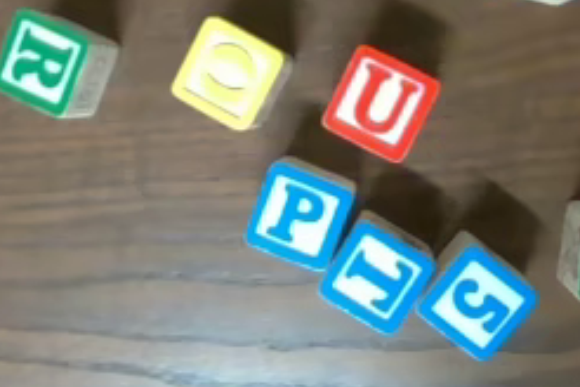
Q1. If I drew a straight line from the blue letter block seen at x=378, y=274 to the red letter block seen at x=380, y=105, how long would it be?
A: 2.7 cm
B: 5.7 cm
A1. B

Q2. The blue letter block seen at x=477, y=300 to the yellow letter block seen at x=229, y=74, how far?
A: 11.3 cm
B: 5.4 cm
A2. A

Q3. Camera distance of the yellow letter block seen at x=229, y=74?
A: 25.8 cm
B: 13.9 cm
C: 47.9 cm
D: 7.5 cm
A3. A

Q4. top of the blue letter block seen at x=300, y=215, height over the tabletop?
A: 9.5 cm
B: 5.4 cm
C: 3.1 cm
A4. C

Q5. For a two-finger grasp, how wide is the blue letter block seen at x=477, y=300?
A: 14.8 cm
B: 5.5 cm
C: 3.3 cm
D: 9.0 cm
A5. C

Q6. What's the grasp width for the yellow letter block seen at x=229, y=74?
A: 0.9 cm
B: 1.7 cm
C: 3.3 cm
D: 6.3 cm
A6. C

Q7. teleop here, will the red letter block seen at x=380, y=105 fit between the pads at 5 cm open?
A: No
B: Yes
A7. B

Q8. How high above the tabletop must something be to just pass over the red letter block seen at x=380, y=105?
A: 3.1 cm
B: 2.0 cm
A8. A

